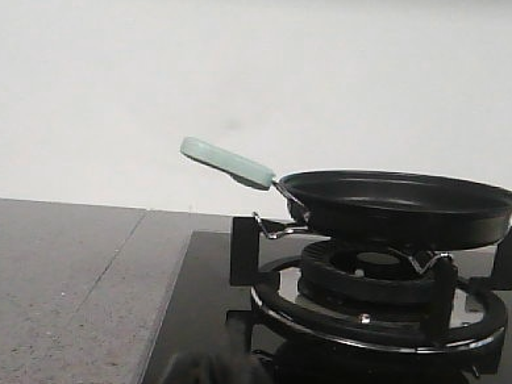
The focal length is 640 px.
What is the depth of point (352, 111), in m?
0.712
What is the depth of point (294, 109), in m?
0.714
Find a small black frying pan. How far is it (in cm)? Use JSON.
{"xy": [417, 212], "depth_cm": 37.4}
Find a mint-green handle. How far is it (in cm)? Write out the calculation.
Pixel: (253, 175)
Endpoints: (182, 142), (272, 183)
Size in the image = √((272 − 182)² + (183 − 142)²) = 99 px
Physical size ≈ 5.8 cm
Distance from the camera = focal length × physical size ÷ size in the image = 640 × 5.8 ÷ 99 = 37.5 cm
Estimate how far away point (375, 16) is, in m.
0.681
